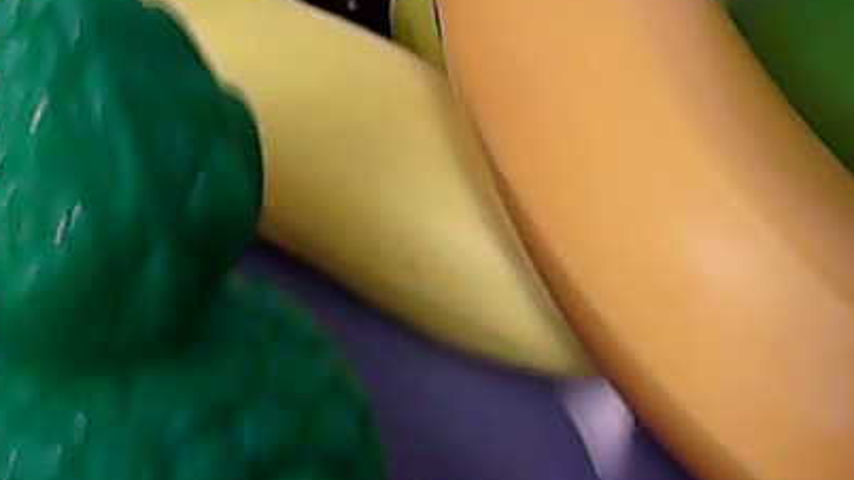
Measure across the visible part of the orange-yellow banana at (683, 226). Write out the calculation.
True size ≈ 3.3 cm
Endpoints: (565, 313), (812, 133)
Apparent size = √((812 − 565)² + (313 − 133)²) = 306 px
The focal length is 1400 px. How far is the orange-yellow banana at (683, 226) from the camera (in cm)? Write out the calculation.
Distance = focal length × true size ÷ apparent size = 1400 × 3.3 ÷ 306 = 15.1 cm
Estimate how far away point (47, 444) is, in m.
0.106
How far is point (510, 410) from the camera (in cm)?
17.9
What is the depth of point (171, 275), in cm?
10.4
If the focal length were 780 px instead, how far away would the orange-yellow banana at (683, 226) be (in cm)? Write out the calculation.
Distance = focal length × true size ÷ apparent size = 780 × 3.3 ÷ 306 = 8.4 cm
